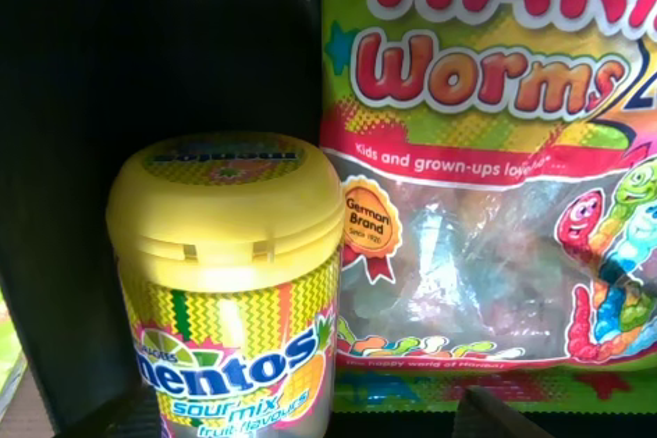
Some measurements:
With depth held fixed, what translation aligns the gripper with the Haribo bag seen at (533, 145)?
Approximately 5.7 centimeters right and 4.7 centimeters up.
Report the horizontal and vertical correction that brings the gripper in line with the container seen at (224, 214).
1.4 centimeters left and 4.0 centimeters up to line up with the container seen at (224, 214).
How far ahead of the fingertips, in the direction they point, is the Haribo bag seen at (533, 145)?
Estimated 3.9 centimeters.
